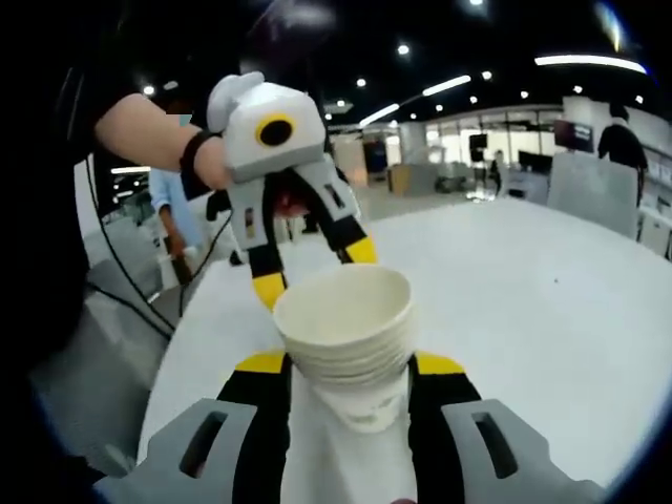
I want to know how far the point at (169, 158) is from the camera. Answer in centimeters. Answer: 20 cm.
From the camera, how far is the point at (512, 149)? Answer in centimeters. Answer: 348 cm.
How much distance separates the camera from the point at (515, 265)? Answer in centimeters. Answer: 31 cm.
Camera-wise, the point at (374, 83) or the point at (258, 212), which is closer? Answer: The point at (258, 212).
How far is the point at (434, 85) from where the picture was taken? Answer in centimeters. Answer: 335 cm.
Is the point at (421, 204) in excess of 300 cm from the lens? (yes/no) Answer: Yes.
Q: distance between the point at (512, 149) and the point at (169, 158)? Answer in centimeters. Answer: 553 cm.
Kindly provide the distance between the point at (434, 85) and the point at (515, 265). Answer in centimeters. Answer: 489 cm.
